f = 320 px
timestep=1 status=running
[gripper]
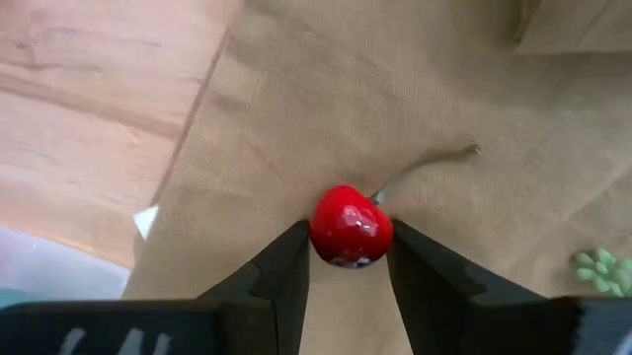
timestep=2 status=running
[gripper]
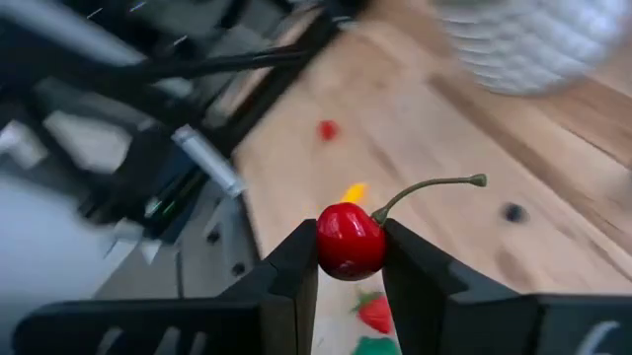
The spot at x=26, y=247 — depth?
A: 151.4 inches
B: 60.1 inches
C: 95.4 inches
C
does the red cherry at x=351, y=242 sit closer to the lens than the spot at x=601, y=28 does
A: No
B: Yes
B
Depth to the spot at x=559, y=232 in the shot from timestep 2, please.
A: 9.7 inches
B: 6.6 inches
A
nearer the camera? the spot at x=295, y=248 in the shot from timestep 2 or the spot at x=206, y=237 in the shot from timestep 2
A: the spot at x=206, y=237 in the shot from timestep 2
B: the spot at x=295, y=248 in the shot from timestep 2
B
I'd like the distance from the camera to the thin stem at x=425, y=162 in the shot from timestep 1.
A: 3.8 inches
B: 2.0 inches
A
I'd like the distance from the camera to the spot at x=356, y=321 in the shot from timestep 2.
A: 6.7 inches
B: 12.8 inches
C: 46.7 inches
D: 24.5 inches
B
